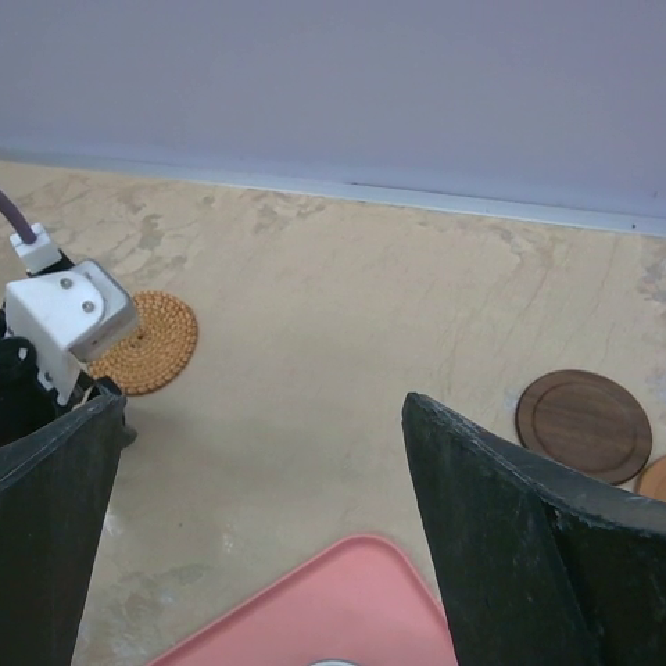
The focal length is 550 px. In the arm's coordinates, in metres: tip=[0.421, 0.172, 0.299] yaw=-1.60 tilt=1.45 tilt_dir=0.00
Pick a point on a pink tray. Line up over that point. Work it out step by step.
Pink tray: pixel (357, 604)
Where the gripper would land: (340, 579)
Error right in the picture: about 0.010 m
Error up in the picture: about -0.016 m
Picture right, in the arm's axes = (cos(yaw), sin(yaw)) = (cos(-1.60), sin(-1.60)) = (-0.029, -1.000)
Picture up, in the arm's axes = (-sin(yaw), cos(yaw)) = (1.000, -0.029)
Move = error right * picture right + error up * picture up = 0.010 * (-0.029, -1.000) + (-0.016) * (1.000, -0.029) = (-0.016, -0.010) m
Target = tip + move = (0.421, 0.172) + (-0.016, -0.010) = (0.405, 0.162) m
Length of the move = sqrt((-0.016)^2 + (-0.010)^2) = 0.019 m
Lined up to begin with (within 0.02 m)? 0.019 < 0.02, so yes
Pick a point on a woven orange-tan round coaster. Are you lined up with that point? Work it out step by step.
Woven orange-tan round coaster: pixel (150, 357)
Where the gripper would land: (340, 579)
Error right in the picture: about -0.156 m
Error up in the picture: about 0.188 m
Picture right, in the arm's axes = (cos(yaw), sin(yaw)) = (cos(-1.60), sin(-1.60)) = (-0.029, -1.000)
Picture up, in the arm's axes = (-sin(yaw), cos(yaw)) = (1.000, -0.029)
Move = error right * picture right + error up * picture up = -0.156 * (-0.029, -1.000) + 0.188 * (1.000, -0.029) = (0.193, 0.151) m
Target = tip + move = (0.421, 0.172) + (0.193, 0.151) = (0.614, 0.323) m
Length of the move = sqrt(0.193^2 + 0.151^2) = 0.245 m
Lined up (within 0.02 m)? 0.245 >= 0.02, so no
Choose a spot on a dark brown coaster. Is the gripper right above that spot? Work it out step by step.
Dark brown coaster: pixel (579, 416)
Where the gripper would land: (340, 579)
Error right in the picture: about 0.183 m
Error up in the picture: about 0.103 m
Picture right, in the arm's axes = (cos(yaw), sin(yaw)) = (cos(-1.60), sin(-1.60)) = (-0.029, -1.000)
Picture up, in the arm's axes = (-sin(yaw), cos(yaw)) = (1.000, -0.029)
Move = error right * picture right + error up * picture up = 0.183 * (-0.029, -1.000) + 0.103 * (1.000, -0.029) = (0.098, -0.186) m
Target = tip + move = (0.421, 0.172) + (0.098, -0.186) = (0.519, -0.014) m
Length of the move = sqrt(0.098^2 + (-0.186)^2) = 0.210 m
Lined up (within 0.02 m)? 0.210 >= 0.02, so no
